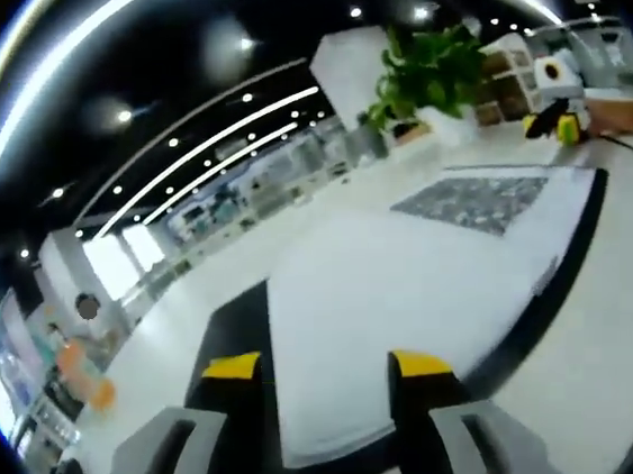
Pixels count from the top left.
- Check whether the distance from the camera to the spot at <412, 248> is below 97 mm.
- no
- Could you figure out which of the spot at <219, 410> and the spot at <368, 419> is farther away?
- the spot at <368, 419>
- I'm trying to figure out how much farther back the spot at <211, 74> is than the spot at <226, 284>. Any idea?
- 2184 mm
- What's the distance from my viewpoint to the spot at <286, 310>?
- 234 mm
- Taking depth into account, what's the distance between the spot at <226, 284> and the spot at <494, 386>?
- 400 mm
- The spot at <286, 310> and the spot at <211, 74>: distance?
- 3633 mm
